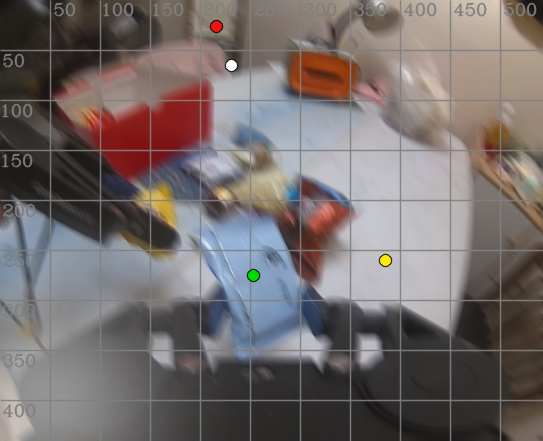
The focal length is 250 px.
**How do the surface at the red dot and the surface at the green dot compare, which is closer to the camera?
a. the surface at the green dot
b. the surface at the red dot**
a

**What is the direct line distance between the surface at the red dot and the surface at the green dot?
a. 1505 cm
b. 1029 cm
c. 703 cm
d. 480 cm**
d

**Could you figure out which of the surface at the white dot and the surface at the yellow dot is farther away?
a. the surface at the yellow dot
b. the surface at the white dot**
b

